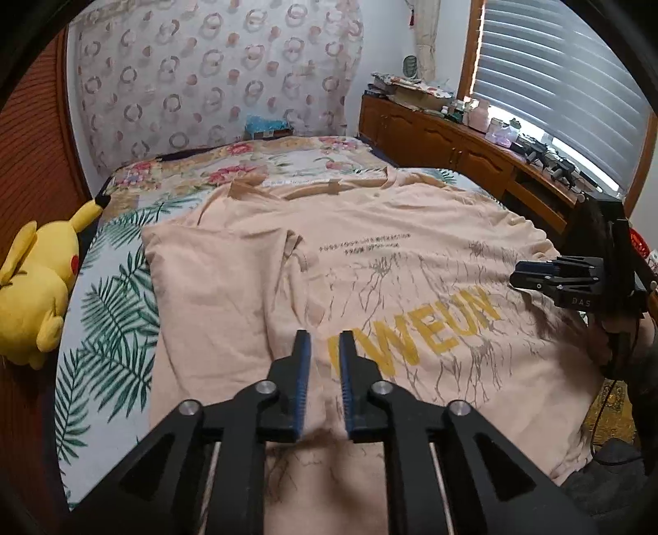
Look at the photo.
From where the picture was taken, the bed near (123, 288) is about 19.3 centimeters away.
Point (275, 233) lies at roughly 22.8 centimeters from the camera.
In terms of distance to the camera, between the peach shirt near (370, 255) and point (265, 79) the larger belongs to point (265, 79).
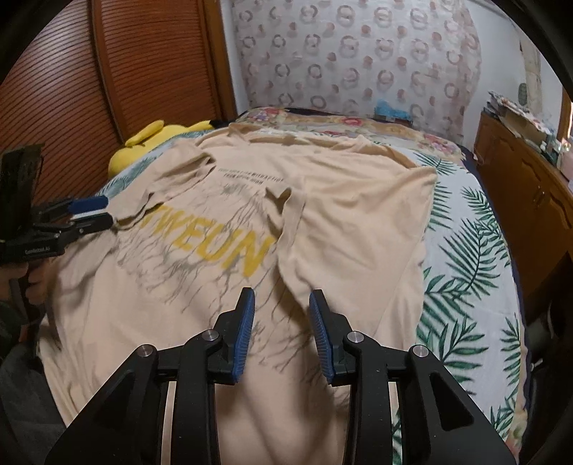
From where the picture was taken, point (251, 364) is about 12.2 centimeters away.
Point (234, 206) lies at roughly 23.7 centimeters from the camera.
In terms of distance to the camera, between point (229, 363) and point (338, 302) the larger belongs to point (338, 302).
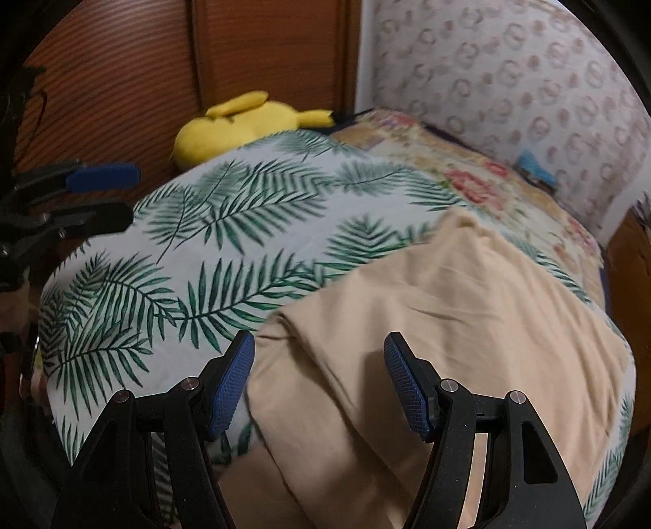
From where the picture was taken, point (369, 379) is about 12.7 centimeters away.
The floral blanket near (468, 179) lies at roughly 82.6 centimeters from the camera.
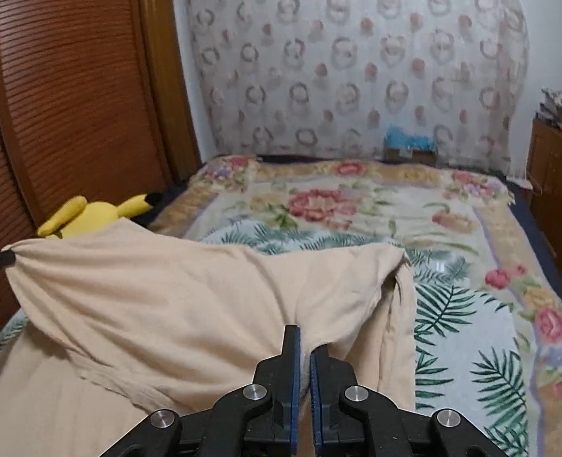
From where the picture was taken, point (320, 234) is about 87.4 centimeters away.
Point (350, 8) lies at roughly 145.7 centimeters from the camera.
